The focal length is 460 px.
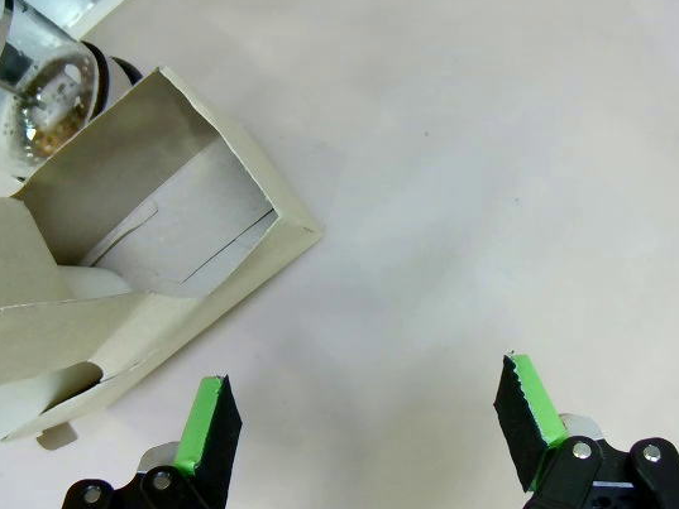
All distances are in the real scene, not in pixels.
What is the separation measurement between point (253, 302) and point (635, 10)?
306 mm

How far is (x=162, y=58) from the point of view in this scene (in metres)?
0.269

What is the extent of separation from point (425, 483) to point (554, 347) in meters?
0.101

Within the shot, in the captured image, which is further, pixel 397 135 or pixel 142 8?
pixel 142 8

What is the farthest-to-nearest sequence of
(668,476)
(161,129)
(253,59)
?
1. (253,59)
2. (161,129)
3. (668,476)

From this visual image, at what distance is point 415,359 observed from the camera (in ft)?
0.761

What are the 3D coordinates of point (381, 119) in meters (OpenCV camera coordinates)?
(0.023, -0.074, 0.244)

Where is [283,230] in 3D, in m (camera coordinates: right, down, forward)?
(-0.022, -0.010, 0.181)

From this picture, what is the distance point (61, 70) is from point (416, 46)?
0.190 meters

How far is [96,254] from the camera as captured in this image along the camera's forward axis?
259 mm

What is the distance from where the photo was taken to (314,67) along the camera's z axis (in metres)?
0.252

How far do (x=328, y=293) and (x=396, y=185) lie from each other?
0.068m

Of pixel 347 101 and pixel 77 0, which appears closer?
pixel 347 101

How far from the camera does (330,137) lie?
247 mm

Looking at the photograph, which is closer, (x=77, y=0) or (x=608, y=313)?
(x=608, y=313)

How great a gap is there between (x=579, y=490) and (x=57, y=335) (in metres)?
0.159

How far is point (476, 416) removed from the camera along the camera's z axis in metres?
0.225

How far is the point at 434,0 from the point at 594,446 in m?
0.253

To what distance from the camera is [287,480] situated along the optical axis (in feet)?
0.774

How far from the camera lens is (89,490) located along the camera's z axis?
0.266 ft

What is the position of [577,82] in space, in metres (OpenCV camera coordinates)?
(0.138, -0.101, 0.229)

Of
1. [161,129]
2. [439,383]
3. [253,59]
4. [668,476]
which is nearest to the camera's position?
[668,476]

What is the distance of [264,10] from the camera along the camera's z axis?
260 millimetres
